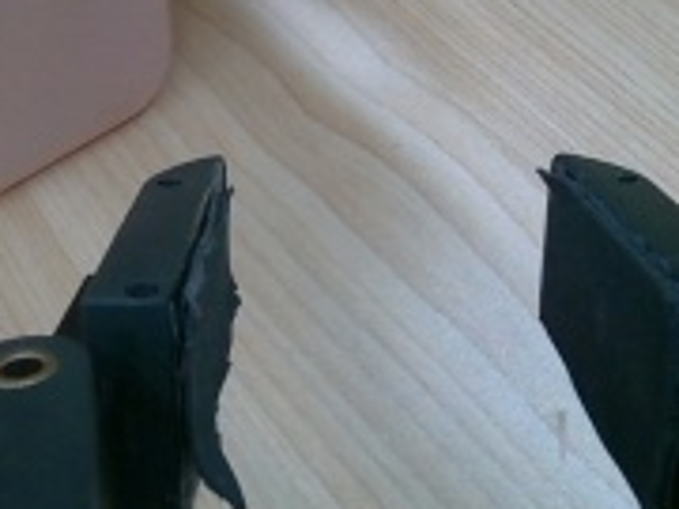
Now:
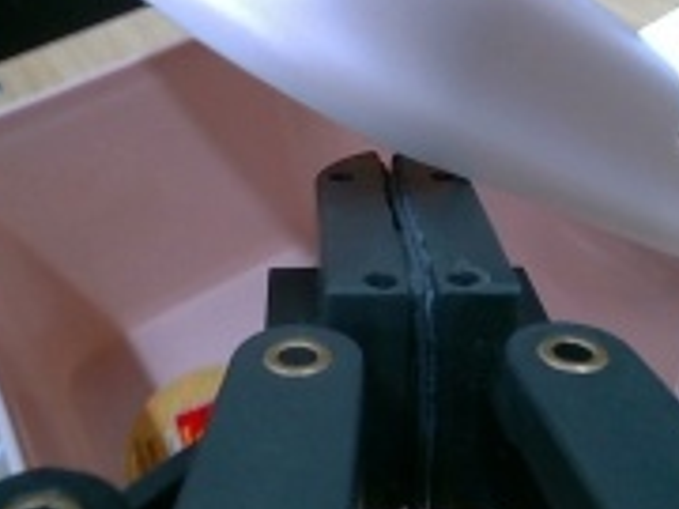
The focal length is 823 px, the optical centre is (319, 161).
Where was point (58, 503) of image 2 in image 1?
on the gripper
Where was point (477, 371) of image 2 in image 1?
on the gripper
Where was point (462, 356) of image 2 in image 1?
on the gripper
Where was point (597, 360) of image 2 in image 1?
on the gripper
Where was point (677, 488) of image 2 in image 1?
on the gripper
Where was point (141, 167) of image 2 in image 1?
out of view
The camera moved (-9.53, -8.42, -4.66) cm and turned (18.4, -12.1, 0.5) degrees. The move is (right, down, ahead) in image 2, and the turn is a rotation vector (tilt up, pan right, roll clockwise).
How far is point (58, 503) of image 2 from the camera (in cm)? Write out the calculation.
In image 1: it moves with the camera, so can't triangulate
Depth ≈ 5.7 cm
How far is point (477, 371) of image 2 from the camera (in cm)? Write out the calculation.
In image 1: it moves with the camera, so can't triangulate
Depth ≈ 7.7 cm
